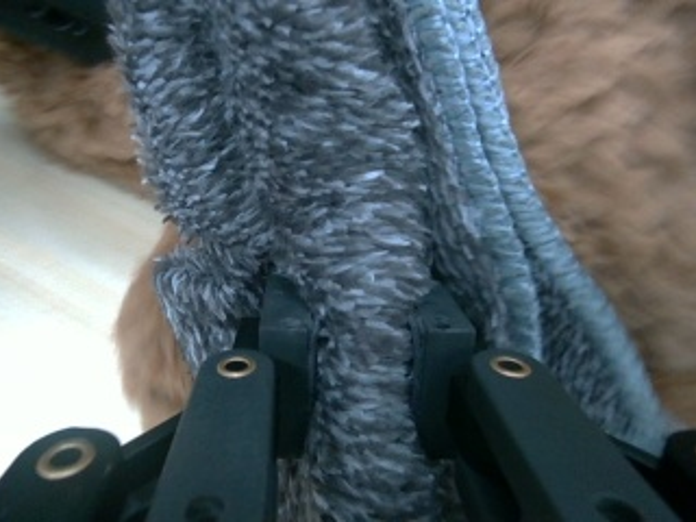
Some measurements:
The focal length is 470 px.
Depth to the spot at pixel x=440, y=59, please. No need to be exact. The spot at pixel x=440, y=59 sits about 8 centimeters away.
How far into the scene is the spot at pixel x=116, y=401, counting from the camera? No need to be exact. Roughly 15 centimeters from the viewpoint.
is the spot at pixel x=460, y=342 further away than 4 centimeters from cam Yes.
